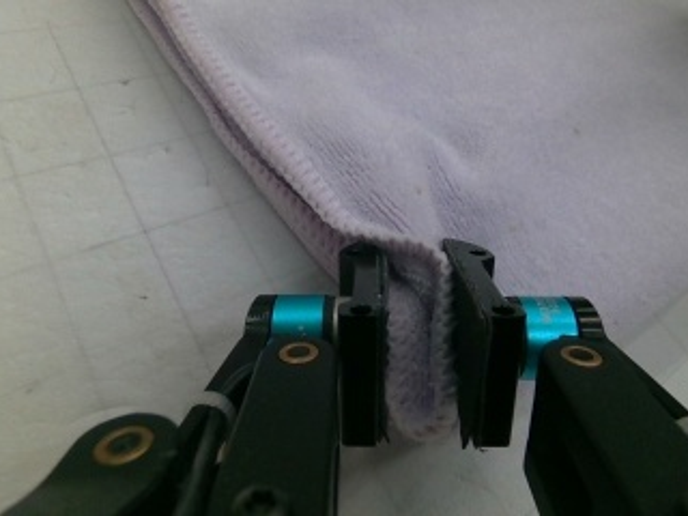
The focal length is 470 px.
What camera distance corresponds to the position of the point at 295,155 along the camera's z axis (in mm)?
106

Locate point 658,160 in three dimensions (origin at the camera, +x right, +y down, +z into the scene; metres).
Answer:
(0.124, -0.038, 0.175)

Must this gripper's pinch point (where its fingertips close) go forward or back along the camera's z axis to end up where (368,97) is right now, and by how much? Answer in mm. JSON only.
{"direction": "forward", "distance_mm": 36}

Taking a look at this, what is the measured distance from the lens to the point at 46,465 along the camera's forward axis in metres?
0.083

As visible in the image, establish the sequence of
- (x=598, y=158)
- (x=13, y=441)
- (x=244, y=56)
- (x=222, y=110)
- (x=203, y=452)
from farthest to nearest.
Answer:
1. (x=598, y=158)
2. (x=244, y=56)
3. (x=222, y=110)
4. (x=13, y=441)
5. (x=203, y=452)

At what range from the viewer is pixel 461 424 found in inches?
3.15

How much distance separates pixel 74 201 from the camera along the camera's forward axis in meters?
0.108

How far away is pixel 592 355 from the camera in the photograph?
6.6cm

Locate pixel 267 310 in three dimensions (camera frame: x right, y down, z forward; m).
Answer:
(-0.013, 0.009, 0.081)

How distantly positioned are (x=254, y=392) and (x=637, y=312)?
0.362 ft

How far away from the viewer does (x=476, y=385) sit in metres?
0.073

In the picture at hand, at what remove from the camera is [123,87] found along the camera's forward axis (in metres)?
0.127

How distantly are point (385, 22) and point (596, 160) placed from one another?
0.092 metres

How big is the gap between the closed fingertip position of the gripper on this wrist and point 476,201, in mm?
38

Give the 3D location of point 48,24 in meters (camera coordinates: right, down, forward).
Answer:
(-0.081, -0.064, 0.131)

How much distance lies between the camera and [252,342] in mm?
78

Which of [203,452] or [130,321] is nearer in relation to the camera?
[203,452]

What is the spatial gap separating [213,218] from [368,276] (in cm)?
4.7

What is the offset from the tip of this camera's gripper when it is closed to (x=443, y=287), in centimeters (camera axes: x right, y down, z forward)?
(0.4, -0.1, -2.1)

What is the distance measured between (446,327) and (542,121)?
11.8 cm

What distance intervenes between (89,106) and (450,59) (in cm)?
12.3

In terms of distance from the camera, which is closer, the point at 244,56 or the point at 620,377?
the point at 620,377

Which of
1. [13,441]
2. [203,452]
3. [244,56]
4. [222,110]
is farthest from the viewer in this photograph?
[244,56]

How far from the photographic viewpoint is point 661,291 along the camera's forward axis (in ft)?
0.437

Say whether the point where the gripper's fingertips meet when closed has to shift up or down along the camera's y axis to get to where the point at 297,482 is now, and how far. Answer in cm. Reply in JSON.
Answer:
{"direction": "down", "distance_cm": 1.8}

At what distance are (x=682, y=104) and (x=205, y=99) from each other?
20.6cm

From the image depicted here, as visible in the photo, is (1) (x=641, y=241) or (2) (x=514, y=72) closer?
(1) (x=641, y=241)
